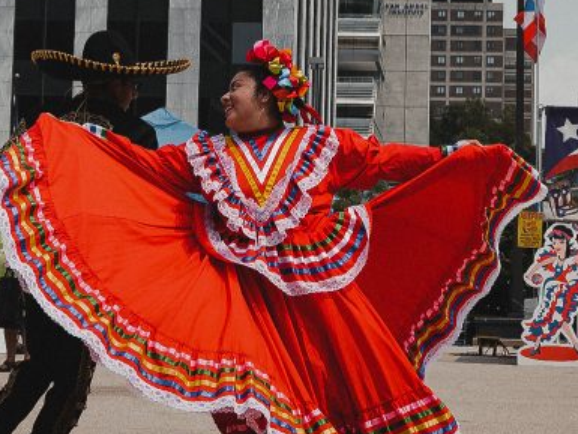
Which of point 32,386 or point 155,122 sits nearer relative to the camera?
point 32,386

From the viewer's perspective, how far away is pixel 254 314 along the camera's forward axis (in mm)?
5996

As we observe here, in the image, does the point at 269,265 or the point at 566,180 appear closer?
the point at 269,265

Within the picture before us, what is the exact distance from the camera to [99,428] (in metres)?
10.6

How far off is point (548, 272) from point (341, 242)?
1713 cm

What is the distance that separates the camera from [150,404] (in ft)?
42.3

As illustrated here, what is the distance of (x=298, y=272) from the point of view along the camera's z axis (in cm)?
606

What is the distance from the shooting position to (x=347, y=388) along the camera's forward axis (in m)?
6.04

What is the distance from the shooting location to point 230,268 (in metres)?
6.12

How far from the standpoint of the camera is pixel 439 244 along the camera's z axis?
6775mm

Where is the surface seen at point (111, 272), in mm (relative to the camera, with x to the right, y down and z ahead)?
(-645, 201, 5981)

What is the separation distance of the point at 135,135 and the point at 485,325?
22.1 metres

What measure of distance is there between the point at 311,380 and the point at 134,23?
178ft

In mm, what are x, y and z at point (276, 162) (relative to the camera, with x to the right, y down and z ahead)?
(-45, -206, 6199)

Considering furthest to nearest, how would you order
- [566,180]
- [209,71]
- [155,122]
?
[209,71] > [566,180] > [155,122]

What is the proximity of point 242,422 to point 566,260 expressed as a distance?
17.6 meters

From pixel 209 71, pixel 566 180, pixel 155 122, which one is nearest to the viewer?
pixel 155 122

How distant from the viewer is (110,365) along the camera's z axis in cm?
565

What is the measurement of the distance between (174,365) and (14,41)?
2172 inches

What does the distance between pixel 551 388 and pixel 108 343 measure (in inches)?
460

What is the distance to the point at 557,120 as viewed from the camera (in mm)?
29414

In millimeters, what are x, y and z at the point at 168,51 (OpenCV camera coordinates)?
(-4337, -5962, 58790)
